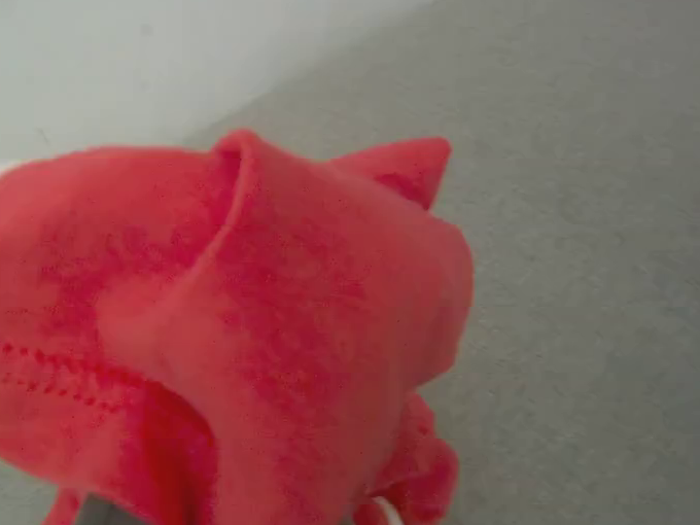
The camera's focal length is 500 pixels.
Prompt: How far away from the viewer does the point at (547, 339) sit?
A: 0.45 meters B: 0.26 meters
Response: B

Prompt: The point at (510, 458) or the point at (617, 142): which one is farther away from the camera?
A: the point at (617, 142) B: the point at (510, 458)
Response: A

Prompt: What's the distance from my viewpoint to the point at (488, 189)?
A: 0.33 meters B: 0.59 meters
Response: A

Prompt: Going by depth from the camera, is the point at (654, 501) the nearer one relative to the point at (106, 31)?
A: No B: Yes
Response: B

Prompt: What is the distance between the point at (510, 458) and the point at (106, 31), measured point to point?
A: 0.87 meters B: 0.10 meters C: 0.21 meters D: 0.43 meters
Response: D

